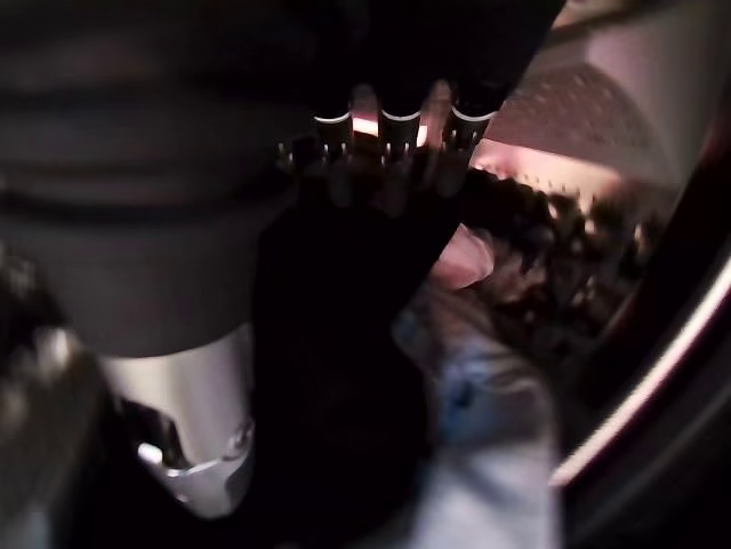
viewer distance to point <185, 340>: 7 centimeters.
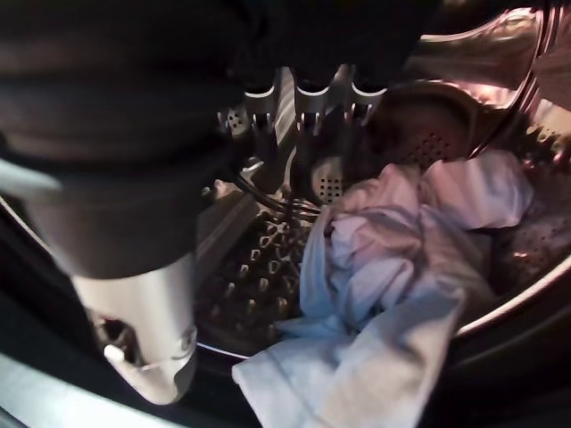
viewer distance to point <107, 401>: 14 centimeters.
